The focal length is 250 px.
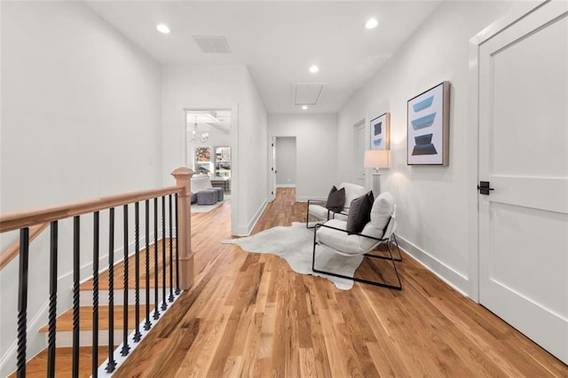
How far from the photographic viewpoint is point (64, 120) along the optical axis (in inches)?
91.2

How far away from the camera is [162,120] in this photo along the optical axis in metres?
4.05

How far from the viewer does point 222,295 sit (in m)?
2.21

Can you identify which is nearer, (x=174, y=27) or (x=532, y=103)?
(x=532, y=103)

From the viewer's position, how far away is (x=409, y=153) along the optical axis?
305 cm

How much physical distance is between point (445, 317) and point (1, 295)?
318cm

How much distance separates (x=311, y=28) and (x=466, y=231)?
2.66m

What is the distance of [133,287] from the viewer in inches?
98.9

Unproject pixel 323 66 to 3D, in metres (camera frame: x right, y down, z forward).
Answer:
(0.63, -1.96, 4.08)

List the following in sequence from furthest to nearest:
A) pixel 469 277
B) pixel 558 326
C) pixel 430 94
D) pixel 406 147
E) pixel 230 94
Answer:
pixel 230 94 → pixel 406 147 → pixel 430 94 → pixel 469 277 → pixel 558 326

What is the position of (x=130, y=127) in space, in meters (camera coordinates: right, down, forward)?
(-1.98, -0.79, 3.27)

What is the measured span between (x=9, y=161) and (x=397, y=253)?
3857 millimetres

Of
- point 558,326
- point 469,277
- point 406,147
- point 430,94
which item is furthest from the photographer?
point 406,147

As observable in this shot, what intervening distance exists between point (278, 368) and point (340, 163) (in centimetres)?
617

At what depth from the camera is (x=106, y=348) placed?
84.0 inches

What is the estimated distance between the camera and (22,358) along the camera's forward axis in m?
0.96

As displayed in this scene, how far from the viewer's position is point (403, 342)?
1600mm

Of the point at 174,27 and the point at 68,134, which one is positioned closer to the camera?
the point at 68,134

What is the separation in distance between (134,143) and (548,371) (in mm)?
4263

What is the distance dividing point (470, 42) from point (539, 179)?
1.24 m

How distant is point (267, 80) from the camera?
4.73 m

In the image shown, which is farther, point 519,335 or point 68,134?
point 68,134

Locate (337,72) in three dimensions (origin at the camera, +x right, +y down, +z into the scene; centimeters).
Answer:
(91, -198, 431)
